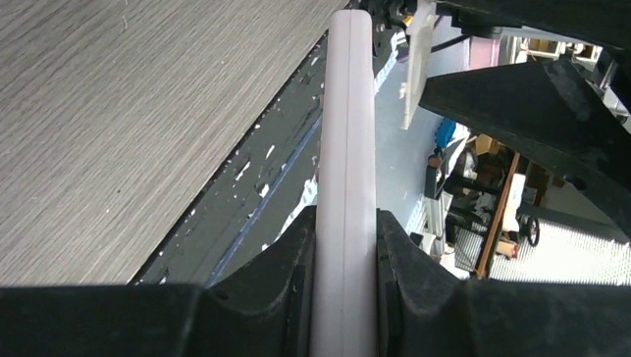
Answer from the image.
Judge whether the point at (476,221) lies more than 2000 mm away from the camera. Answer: yes
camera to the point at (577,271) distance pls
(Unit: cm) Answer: 353.3 cm
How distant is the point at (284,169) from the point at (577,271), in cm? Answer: 399.8 cm
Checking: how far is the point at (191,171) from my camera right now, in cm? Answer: 28.7 cm
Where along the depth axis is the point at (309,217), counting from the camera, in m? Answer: 0.126 m
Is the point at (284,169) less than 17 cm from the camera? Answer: no
